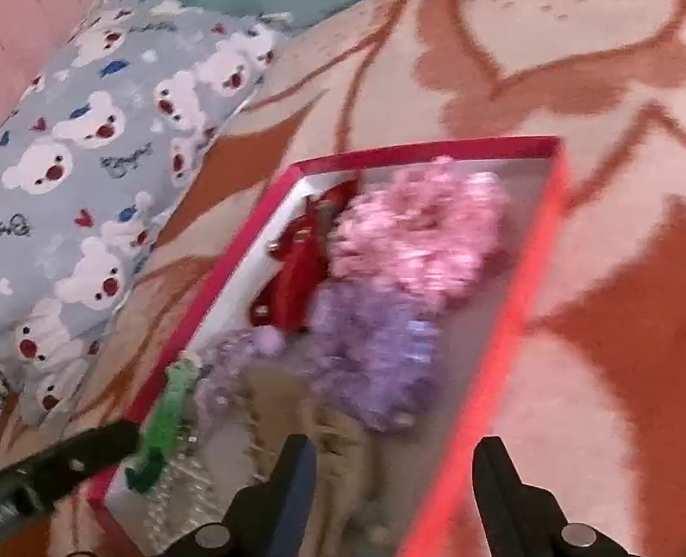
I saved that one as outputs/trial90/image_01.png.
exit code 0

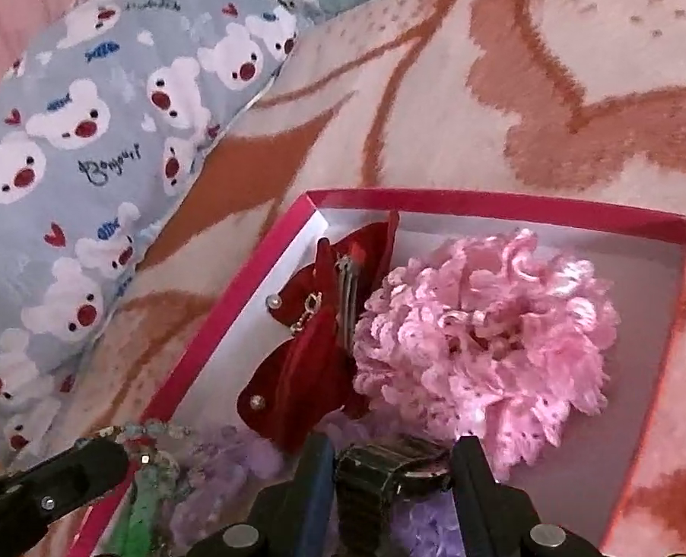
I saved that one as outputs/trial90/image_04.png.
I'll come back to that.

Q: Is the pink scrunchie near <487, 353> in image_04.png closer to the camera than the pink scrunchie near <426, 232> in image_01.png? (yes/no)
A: yes
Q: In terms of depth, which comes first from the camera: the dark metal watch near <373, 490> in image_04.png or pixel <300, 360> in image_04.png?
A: dark metal watch near <373, 490> in image_04.png
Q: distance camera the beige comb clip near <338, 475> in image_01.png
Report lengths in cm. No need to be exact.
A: 17
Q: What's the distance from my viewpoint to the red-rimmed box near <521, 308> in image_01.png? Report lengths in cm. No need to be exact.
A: 19
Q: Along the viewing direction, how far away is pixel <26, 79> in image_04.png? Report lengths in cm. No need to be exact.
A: 34
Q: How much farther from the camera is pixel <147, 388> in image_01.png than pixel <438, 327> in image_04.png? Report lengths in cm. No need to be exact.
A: 13
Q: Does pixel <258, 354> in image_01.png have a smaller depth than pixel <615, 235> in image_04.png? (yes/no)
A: no
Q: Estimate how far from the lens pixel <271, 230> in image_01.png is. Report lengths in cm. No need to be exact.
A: 35
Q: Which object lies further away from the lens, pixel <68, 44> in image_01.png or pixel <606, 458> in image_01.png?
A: pixel <68, 44> in image_01.png
